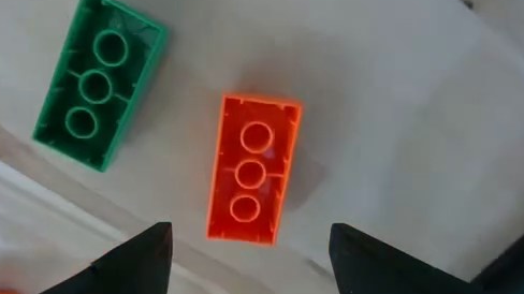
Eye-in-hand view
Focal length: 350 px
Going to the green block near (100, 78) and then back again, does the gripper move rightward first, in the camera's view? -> no
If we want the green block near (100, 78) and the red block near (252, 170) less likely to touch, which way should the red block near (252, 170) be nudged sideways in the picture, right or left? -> right
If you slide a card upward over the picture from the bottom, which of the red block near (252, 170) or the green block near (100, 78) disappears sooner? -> the red block
